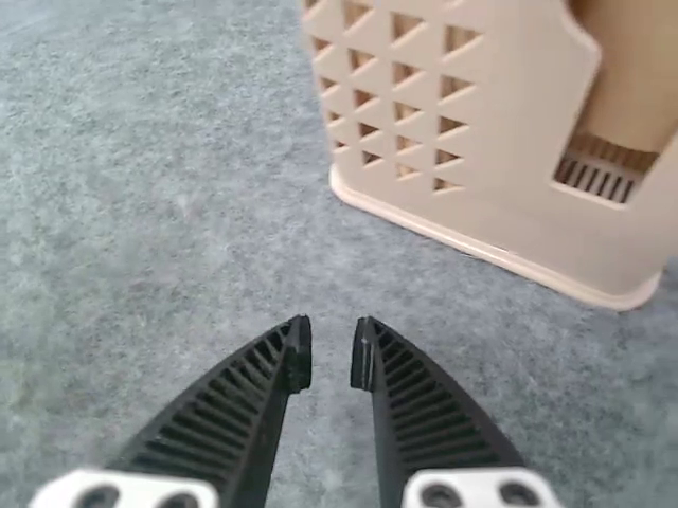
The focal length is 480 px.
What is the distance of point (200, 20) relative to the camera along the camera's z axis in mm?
305

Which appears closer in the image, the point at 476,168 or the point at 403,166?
the point at 476,168

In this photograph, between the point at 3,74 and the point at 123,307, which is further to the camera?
the point at 3,74

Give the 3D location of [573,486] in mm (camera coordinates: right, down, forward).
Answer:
(72, 75, 155)

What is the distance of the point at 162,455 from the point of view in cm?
8.1

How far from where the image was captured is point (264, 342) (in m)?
0.119

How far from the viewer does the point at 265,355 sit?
4.62 inches

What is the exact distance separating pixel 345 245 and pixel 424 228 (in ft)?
0.114

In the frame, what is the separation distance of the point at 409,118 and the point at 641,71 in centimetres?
6.7

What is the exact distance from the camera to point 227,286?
20.6 centimetres

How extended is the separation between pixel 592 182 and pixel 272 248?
0.130 m

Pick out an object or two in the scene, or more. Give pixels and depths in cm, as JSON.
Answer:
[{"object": "basket", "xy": [456, 159], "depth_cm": 16.3}]

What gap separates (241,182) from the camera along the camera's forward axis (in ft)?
0.769

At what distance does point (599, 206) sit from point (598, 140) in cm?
4.9

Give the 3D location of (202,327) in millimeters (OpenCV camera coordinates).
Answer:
(-61, 30, 198)

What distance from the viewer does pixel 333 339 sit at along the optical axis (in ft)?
0.621

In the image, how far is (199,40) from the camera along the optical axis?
0.295 metres

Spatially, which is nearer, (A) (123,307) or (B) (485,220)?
(B) (485,220)
